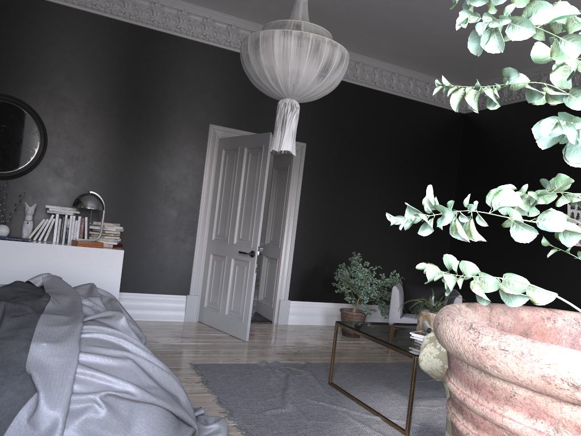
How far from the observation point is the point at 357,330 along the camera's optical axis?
4.10 metres

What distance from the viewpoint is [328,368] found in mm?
4930

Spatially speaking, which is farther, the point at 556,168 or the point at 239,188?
the point at 556,168

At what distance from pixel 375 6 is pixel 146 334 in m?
4.43

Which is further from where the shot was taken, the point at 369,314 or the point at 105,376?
the point at 369,314

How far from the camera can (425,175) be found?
7.93m

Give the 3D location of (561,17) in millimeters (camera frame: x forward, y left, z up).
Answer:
(468, -252, 196)

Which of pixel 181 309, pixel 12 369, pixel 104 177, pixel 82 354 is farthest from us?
pixel 181 309

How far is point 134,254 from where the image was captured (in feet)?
20.0

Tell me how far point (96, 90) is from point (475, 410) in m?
6.17

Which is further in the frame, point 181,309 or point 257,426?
point 181,309

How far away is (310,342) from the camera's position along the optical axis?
19.8 feet

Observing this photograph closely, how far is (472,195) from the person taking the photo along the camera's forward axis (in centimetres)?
787

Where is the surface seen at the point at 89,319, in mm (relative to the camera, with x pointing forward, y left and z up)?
(2848, 1135, -516)

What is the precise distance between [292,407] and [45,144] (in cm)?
402

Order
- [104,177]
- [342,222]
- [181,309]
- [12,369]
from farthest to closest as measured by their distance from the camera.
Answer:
[342,222], [181,309], [104,177], [12,369]

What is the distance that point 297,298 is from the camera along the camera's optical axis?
7076 millimetres

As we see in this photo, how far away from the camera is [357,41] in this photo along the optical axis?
671cm

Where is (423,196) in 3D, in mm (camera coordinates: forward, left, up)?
(7939, -2100, 503)

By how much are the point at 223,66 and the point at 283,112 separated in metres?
3.27

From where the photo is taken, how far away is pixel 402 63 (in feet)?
24.0

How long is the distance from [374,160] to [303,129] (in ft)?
4.05

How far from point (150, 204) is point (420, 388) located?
374 centimetres
